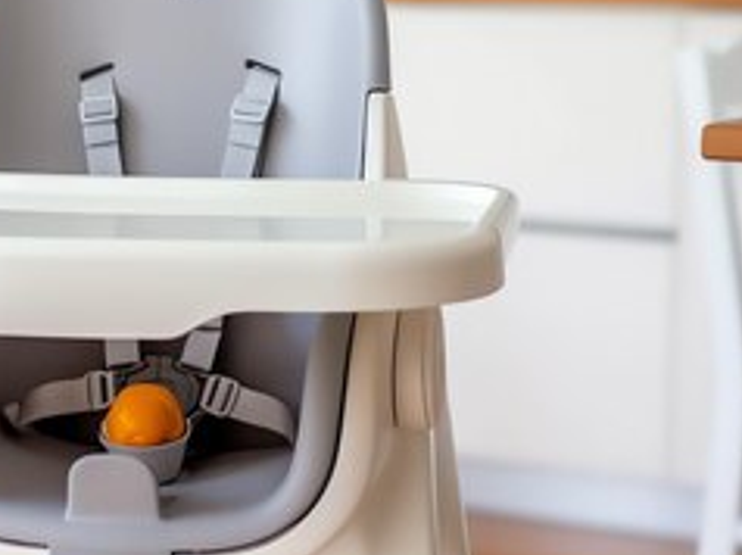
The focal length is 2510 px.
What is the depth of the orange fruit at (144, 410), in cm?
180.4
